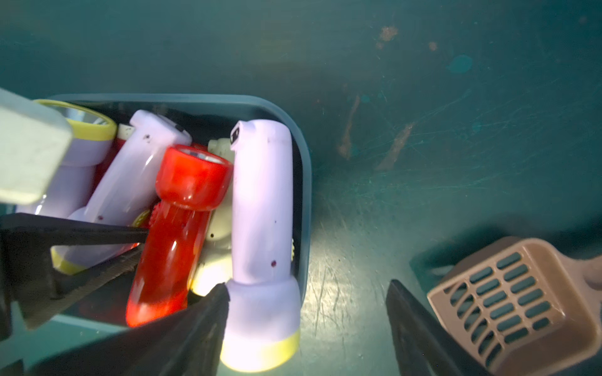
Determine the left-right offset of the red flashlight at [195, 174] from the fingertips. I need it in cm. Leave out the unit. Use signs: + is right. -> -7.4
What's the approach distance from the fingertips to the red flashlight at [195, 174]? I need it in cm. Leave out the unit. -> 6.4
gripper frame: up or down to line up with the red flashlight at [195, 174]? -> up
